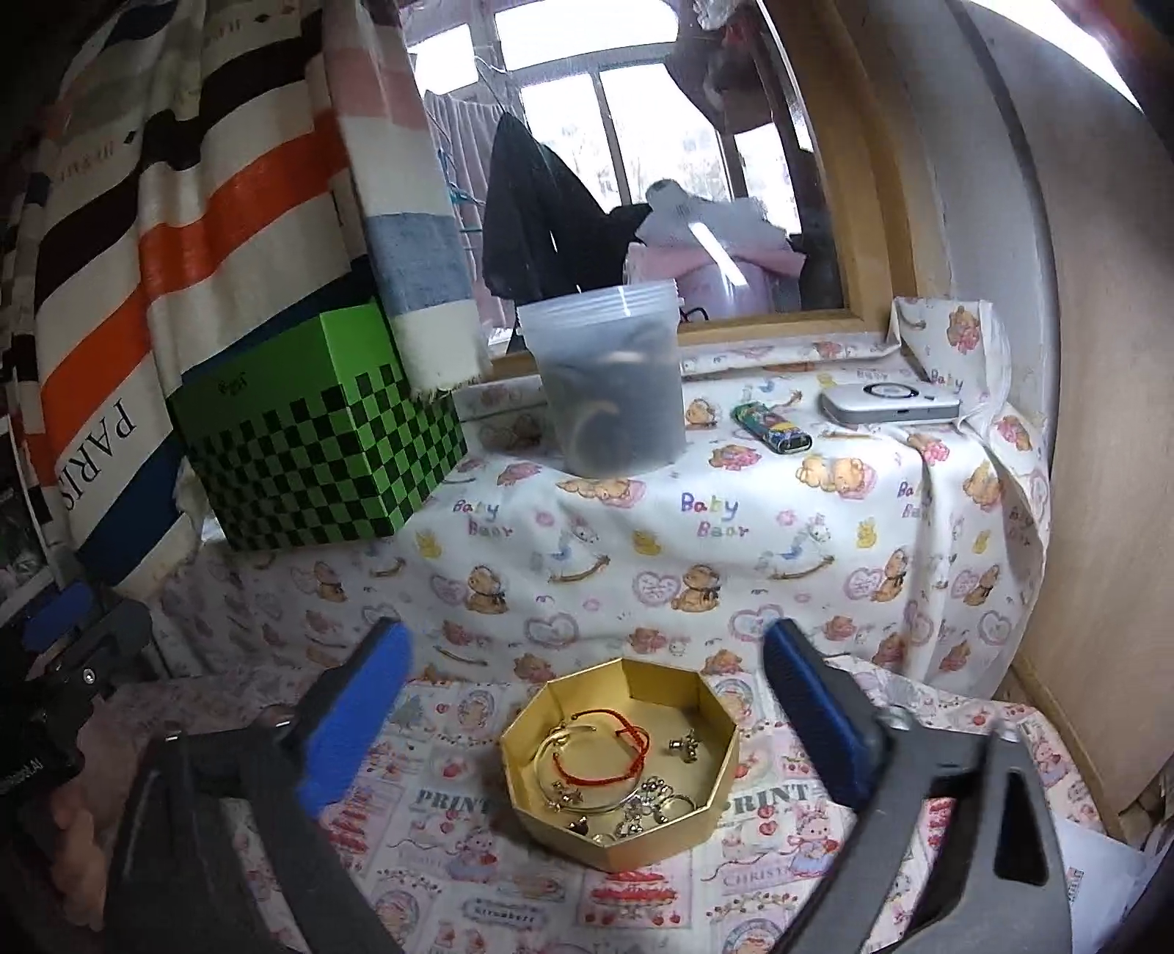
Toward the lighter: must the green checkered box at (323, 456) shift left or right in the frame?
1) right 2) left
1
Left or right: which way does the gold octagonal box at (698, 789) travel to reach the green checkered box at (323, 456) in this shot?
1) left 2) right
1
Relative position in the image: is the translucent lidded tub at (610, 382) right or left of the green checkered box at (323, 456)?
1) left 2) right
2
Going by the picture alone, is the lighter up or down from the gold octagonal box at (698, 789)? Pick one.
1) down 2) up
2
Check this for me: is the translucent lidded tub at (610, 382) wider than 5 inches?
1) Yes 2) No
2
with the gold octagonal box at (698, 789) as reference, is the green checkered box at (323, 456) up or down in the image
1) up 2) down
1
